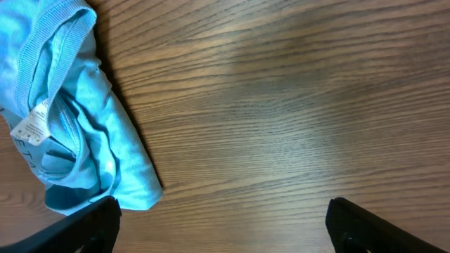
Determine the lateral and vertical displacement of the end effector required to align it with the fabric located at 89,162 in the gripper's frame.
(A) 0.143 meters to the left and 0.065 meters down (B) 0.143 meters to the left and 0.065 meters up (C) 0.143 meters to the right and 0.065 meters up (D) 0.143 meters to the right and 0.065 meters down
A
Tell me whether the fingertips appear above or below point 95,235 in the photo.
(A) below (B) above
B
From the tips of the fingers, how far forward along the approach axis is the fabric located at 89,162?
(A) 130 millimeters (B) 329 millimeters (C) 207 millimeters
A
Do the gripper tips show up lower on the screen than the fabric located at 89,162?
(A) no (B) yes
B
